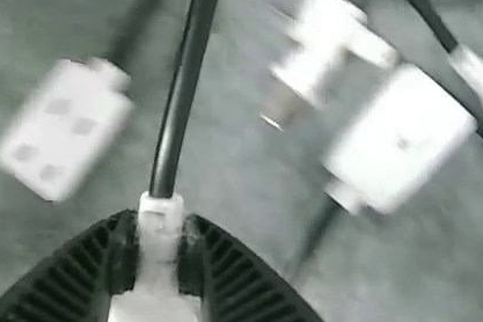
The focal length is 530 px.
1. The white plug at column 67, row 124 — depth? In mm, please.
218
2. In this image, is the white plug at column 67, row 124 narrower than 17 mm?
no
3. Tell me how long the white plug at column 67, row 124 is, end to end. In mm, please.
61
